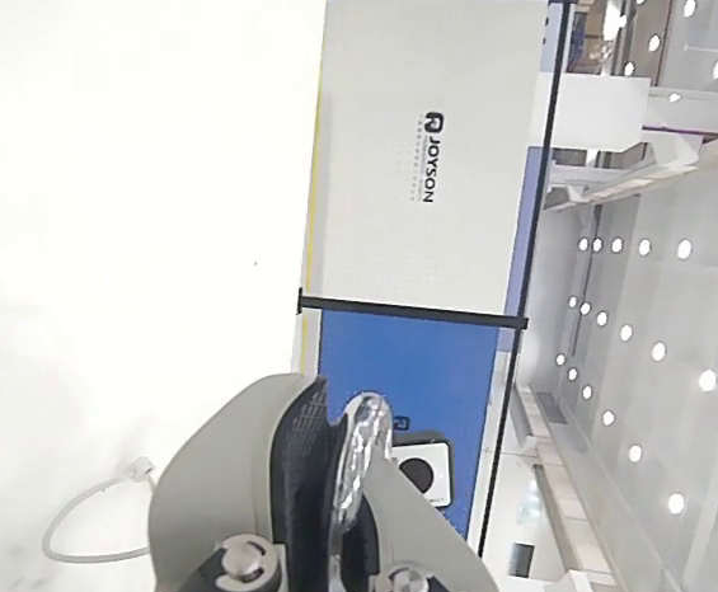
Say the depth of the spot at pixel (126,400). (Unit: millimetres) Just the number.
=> 303
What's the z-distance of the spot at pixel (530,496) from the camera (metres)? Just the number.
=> 8.894
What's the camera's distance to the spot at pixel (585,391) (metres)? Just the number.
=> 9.832
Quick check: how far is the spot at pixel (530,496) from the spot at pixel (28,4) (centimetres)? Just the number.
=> 960.8
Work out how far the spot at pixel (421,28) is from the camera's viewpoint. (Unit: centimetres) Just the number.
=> 294.2
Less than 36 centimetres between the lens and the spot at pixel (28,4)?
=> Yes
